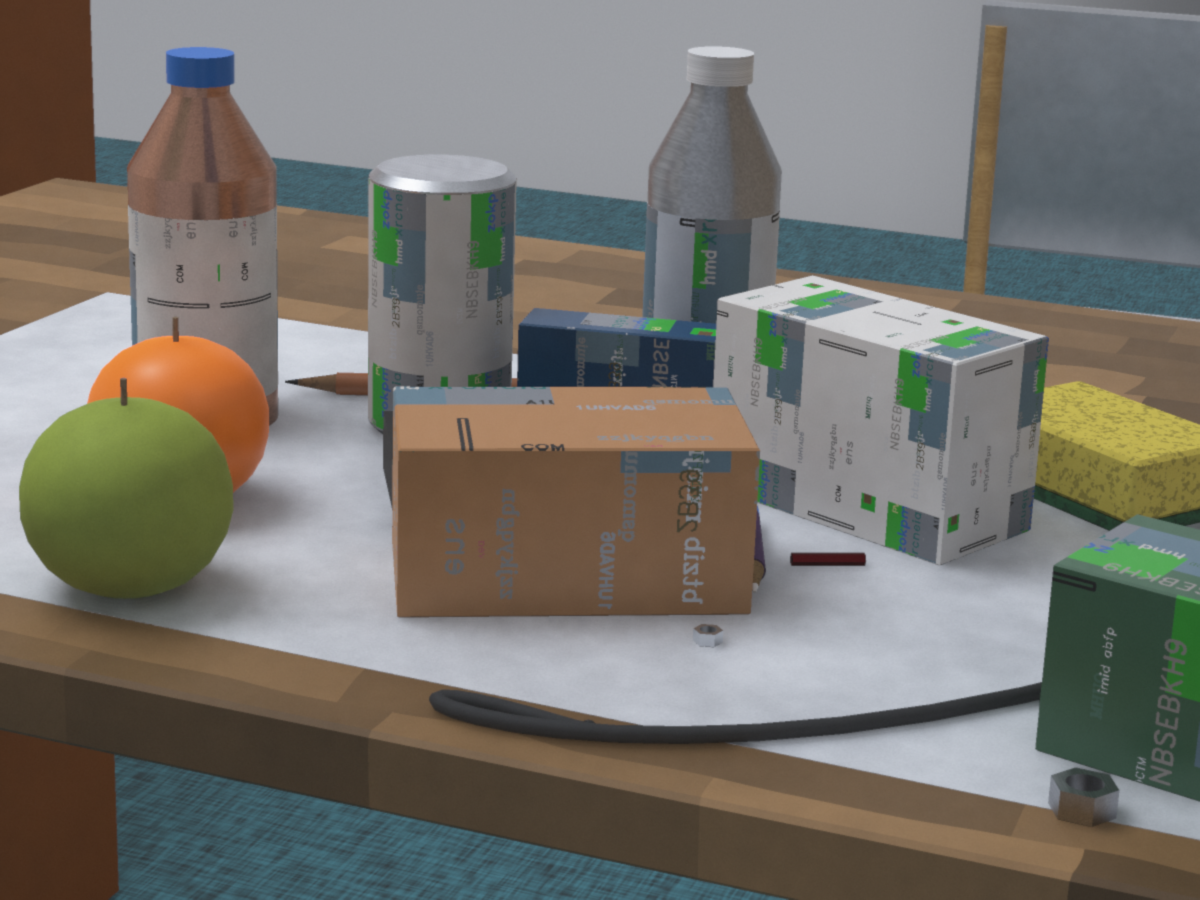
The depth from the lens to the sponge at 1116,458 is 102.0 centimetres.
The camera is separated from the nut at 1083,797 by 77.0 centimetres.
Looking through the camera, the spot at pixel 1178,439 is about 104.2 centimetres away.
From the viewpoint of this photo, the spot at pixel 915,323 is 101.2 centimetres away.
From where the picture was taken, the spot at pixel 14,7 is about 217.4 centimetres away.
